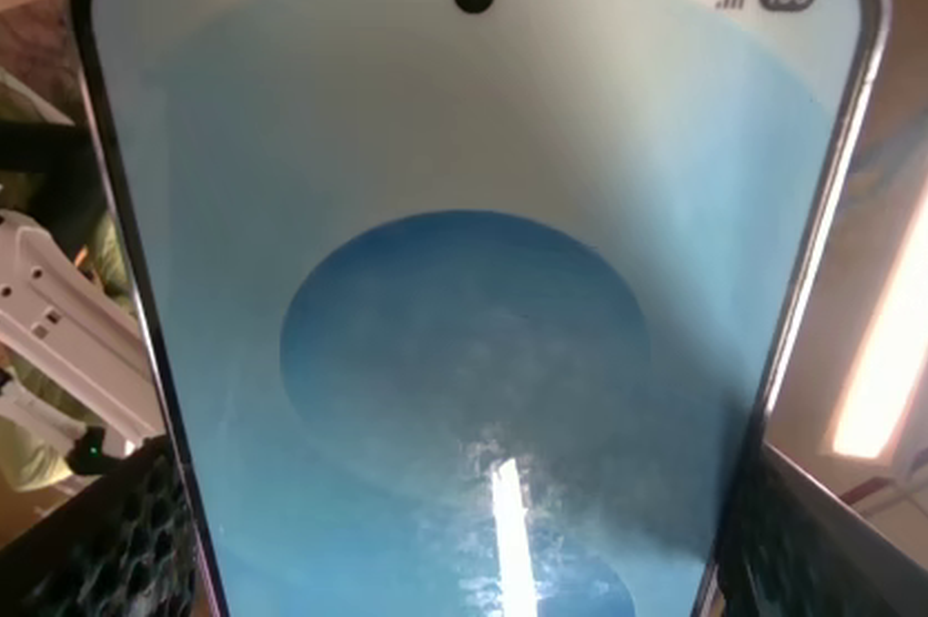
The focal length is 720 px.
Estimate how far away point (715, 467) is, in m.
0.089
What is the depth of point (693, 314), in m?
0.080
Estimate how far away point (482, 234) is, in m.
0.076
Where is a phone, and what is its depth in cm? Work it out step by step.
Location: (473, 138)
Edge pixels: (132, 269), (811, 269)
Span in the image = 811 - 132 = 679 px
Real span: about 7.3 cm
Depth = focal length * real span / span in the image = 720 * 7.3 / 679 = 7.7 cm
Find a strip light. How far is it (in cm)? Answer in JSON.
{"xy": [898, 340], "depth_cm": 182.7}
